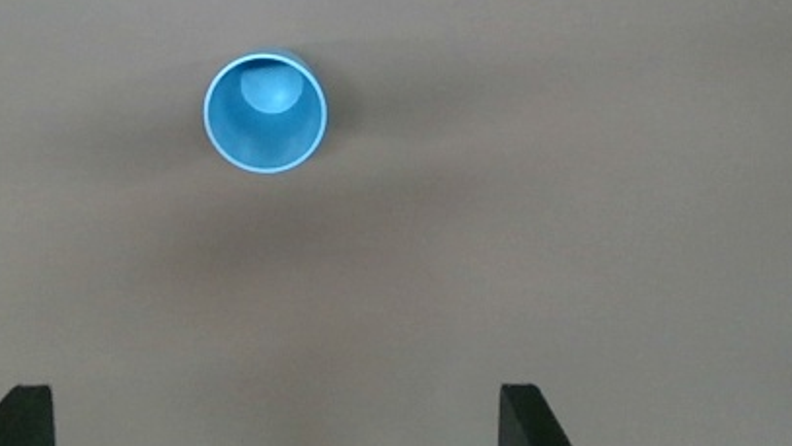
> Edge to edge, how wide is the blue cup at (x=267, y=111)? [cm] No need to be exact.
9 centimetres
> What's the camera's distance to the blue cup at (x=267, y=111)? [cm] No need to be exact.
59 centimetres
